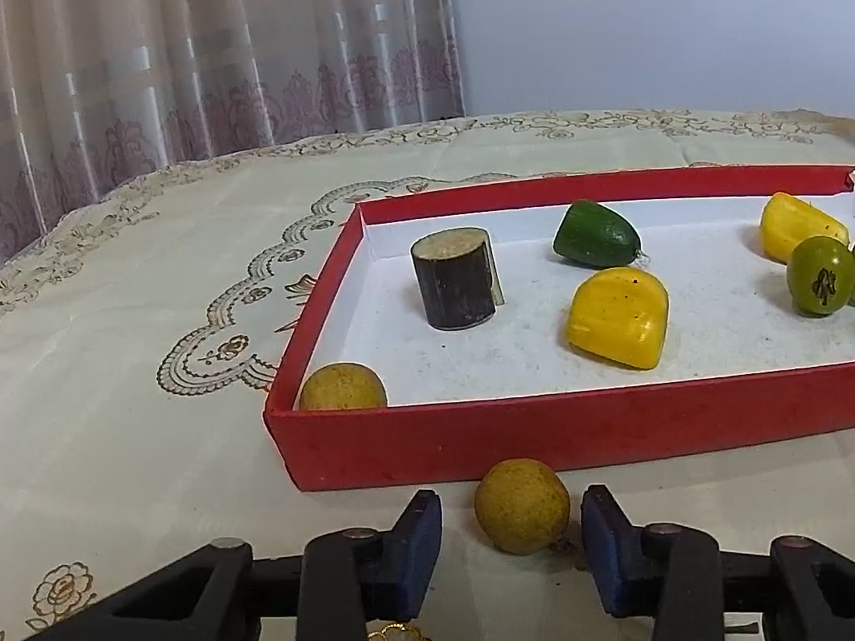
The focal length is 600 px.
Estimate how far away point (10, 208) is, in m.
0.590
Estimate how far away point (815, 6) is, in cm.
95.4
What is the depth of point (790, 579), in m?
0.079
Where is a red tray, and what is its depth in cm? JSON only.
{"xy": [677, 426], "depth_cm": 17.2}
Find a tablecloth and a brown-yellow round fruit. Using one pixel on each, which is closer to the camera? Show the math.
Tablecloth: pixel (77, 406), depth ~ 23.8 cm
Brown-yellow round fruit: pixel (522, 506), depth ~ 14.5 cm
Compare the depths: 14.5 < 23.8
Closer: brown-yellow round fruit
